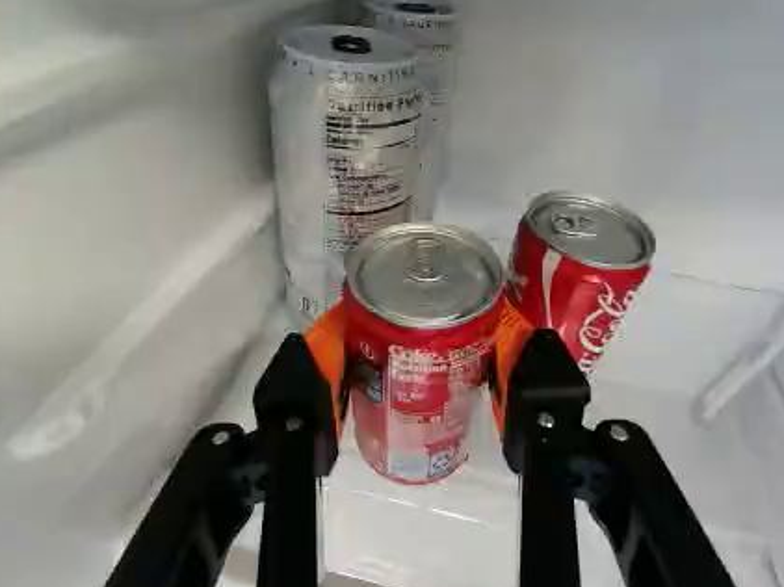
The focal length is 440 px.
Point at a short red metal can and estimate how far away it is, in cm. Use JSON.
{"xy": [595, 266], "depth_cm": 17.1}
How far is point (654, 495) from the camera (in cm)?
10.5
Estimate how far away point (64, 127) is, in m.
0.111
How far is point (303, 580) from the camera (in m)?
0.089
